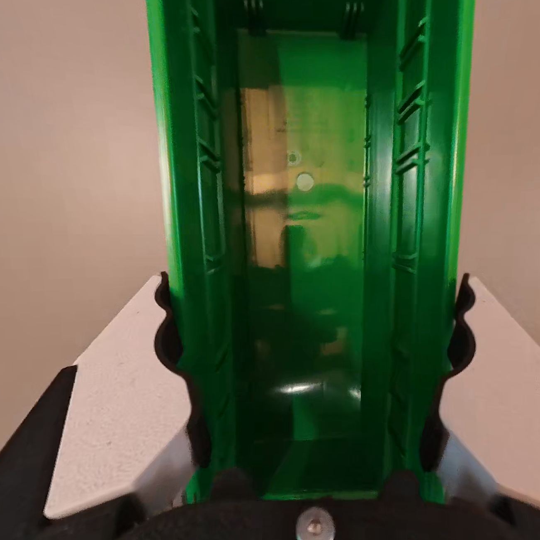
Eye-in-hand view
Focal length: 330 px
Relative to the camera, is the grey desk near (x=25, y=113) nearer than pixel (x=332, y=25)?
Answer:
No.
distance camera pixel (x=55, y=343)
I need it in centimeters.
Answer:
23.8 cm.
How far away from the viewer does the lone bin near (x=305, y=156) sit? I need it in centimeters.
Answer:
20.6 cm.
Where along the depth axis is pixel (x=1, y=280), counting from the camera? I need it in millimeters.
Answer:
237 mm.
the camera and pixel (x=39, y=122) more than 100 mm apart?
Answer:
Yes.
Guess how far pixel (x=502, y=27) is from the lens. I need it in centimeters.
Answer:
20.2 cm.
